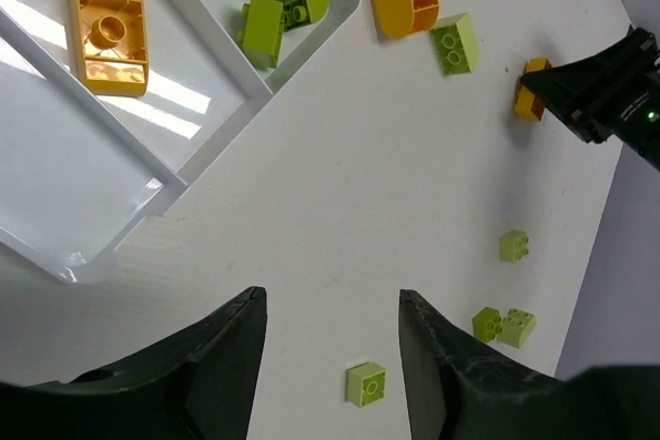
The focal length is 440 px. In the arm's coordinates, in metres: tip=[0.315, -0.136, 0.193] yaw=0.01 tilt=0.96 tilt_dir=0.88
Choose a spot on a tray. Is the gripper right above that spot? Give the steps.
Tray: pixel (74, 197)
Spot straight below the gripper: (153, 232)
Gap right in the picture ~ -0.042 m
Gap up in the picture ~ 0.025 m
Picture right, in the arm's axes = (cos(yaw), sin(yaw)) = (cos(0.01), sin(0.01)) = (1.000, 0.010)
Picture up, in the arm's axes = (-sin(yaw), cos(yaw)) = (-0.010, 1.000)
Move = gap right * picture right + gap up * picture up = -0.042 * (1.000, 0.010) + 0.025 * (-0.010, 1.000) = (-0.042, 0.025) m
Target = tip + move = (0.315, -0.136) + (-0.042, 0.025) = (0.273, -0.111) m
Length of the move = sqrt((-0.042)**2 + 0.025**2) = 0.049 m
Lined up (within 0.02 m)? 0.049 >= 0.02, so no
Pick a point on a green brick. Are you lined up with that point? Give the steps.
Green brick: pixel (366, 378)
Spot straight below the gripper: (153, 232)
Gap right in the picture ~ 0.171 m
Gap up in the picture ~ -0.155 m
Picture right, in the arm's axes = (cos(yaw), sin(yaw)) = (cos(0.01), sin(0.01)) = (1.000, 0.010)
Picture up, in the arm's axes = (-sin(yaw), cos(yaw)) = (-0.010, 1.000)
Move = gap right * picture right + gap up * picture up = 0.171 * (1.000, 0.010) + (-0.155) * (-0.010, 1.000) = (0.173, -0.153) m
Target = tip + move = (0.315, -0.136) + (0.173, -0.153) = (0.488, -0.289) m
Length of the move = sqrt(0.173**2 + (-0.153)**2) = 0.231 m
Lined up (within 0.02 m)? 0.231 >= 0.02, so no
